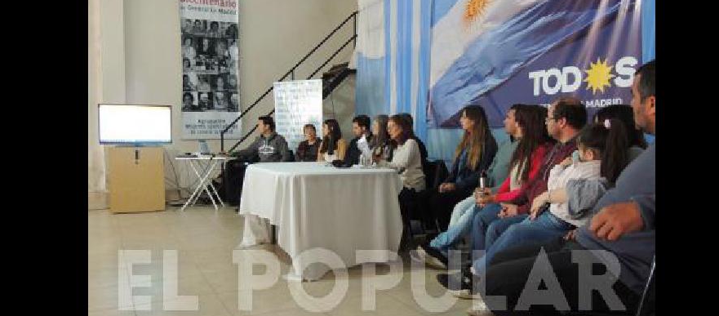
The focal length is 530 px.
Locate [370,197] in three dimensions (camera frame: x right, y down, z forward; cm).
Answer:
(7, 26, 353)

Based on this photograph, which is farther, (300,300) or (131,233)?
(131,233)

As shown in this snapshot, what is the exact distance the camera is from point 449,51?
16.0ft

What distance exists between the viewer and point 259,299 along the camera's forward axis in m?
2.94

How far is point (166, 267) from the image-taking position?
370 centimetres

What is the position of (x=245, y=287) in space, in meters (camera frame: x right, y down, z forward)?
(-0.67, 0.77, 3.16)

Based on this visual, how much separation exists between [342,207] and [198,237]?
1943mm

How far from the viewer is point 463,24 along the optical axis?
4691 millimetres

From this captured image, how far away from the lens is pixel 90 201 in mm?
6546

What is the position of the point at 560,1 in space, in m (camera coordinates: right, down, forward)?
(1.35, -1.05, 3.55)

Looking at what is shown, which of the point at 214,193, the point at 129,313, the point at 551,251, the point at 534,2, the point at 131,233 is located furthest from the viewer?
the point at 214,193

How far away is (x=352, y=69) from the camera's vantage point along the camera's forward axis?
6.98m

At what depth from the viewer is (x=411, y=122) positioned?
441 cm

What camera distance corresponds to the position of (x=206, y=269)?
3640 millimetres

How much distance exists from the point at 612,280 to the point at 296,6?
6.97m

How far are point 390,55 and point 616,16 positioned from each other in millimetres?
3022

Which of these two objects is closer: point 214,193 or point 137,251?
point 137,251

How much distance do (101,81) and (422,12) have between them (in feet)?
13.7

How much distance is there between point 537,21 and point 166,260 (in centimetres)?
318

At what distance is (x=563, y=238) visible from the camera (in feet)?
7.46

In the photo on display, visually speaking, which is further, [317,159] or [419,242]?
[317,159]

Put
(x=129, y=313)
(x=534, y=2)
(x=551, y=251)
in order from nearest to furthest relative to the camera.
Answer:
(x=551, y=251) < (x=129, y=313) < (x=534, y=2)

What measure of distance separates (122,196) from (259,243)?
2690 millimetres
